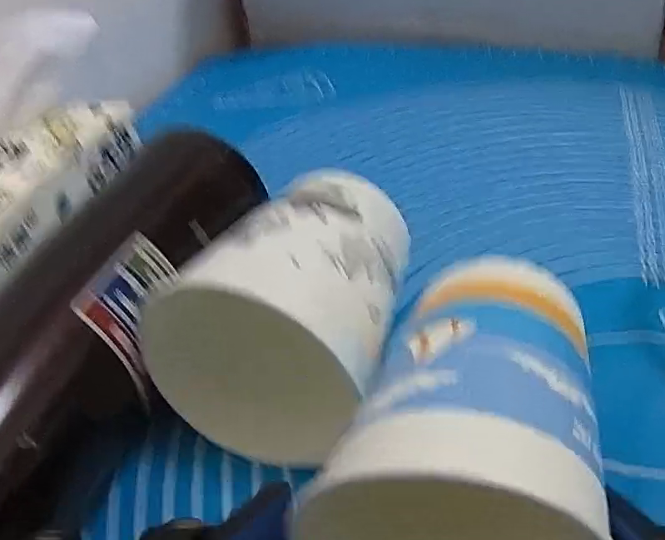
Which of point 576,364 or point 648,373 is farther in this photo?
point 648,373

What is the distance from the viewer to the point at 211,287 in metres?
0.150

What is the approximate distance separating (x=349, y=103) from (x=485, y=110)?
0.087 metres

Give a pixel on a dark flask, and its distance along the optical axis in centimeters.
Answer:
(26, 369), 15.2 centimeters

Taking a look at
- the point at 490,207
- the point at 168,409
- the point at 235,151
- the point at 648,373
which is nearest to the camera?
the point at 648,373

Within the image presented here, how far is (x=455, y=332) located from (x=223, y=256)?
2.56 inches

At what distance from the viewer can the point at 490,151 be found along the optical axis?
1.052 ft

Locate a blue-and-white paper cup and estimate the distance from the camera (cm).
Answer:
(483, 419), 10.3 cm

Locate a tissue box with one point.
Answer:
(17, 195)

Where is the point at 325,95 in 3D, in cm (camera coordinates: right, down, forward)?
(-0.8, -11.9, 41.5)

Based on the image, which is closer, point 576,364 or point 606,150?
point 576,364

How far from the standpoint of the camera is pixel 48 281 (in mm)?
170

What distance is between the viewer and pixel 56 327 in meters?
0.162

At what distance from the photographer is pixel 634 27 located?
16.00 inches

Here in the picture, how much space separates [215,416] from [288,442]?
23mm

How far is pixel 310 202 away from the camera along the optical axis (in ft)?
0.627

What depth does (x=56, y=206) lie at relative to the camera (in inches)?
10.91

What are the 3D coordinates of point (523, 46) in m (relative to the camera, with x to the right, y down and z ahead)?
(0.143, -0.180, 0.452)

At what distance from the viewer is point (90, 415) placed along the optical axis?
16.2cm

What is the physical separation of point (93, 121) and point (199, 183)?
133mm
